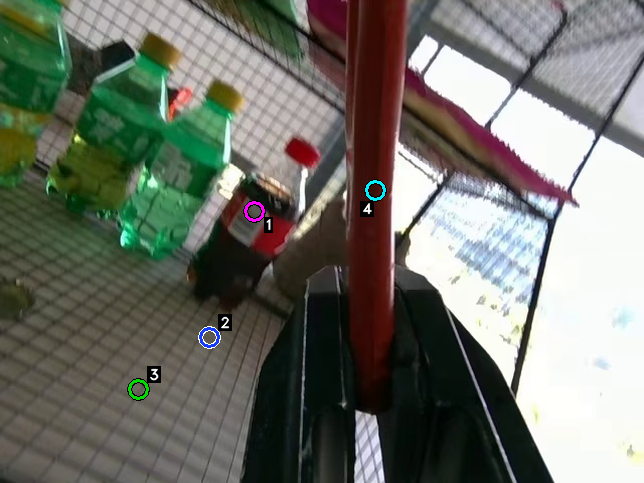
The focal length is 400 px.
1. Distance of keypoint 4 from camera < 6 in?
Yes.
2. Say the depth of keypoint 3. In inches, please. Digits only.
8.4
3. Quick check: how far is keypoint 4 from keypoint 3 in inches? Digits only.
8.0
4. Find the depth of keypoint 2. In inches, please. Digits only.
11.6
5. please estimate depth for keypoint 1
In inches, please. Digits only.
12.2
